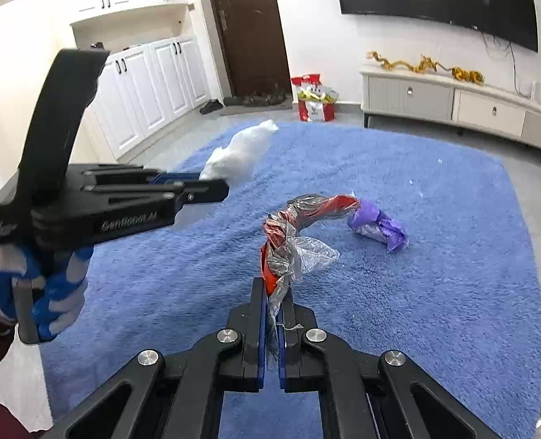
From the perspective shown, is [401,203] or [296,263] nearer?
[296,263]

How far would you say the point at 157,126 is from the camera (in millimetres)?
2076

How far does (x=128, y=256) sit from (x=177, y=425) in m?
0.304

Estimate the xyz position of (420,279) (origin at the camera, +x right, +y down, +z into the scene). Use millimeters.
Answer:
(140, 56, 202)

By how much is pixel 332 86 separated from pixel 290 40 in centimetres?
49.9

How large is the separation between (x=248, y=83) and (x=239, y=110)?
20.47 inches

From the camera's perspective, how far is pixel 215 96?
8.751ft

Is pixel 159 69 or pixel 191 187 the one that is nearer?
pixel 191 187

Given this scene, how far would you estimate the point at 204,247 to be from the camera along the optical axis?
286 mm

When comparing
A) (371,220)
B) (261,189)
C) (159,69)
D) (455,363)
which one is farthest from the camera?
(159,69)

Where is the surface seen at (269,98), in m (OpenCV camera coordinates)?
(-0.012, -1.169, 2.265)

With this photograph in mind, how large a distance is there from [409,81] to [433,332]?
63.31 inches

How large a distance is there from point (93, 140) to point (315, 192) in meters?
2.062

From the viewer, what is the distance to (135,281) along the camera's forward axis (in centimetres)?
26.0

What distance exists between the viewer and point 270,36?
6.954ft

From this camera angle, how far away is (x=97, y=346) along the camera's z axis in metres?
0.197

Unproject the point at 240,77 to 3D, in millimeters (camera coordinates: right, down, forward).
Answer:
(-350, -1636, 2583)

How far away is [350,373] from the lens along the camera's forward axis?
2.35 inches

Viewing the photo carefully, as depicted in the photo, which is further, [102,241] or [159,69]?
[159,69]

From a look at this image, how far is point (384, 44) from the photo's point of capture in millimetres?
1340

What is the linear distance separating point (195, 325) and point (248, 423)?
0.102m

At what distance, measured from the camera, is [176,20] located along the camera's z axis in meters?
2.052

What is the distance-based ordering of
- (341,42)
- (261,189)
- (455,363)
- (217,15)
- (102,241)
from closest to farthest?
(102,241) < (455,363) < (261,189) < (341,42) < (217,15)
